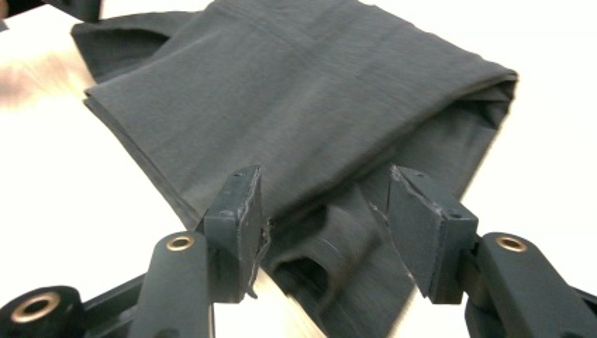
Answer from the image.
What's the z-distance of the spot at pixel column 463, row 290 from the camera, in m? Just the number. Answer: 0.069
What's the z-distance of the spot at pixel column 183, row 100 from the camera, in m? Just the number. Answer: 0.199
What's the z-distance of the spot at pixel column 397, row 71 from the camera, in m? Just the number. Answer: 0.175
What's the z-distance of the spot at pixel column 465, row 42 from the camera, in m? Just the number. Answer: 0.267
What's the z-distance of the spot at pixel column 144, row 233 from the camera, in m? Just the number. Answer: 0.181
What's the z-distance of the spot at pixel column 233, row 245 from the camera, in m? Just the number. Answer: 0.072
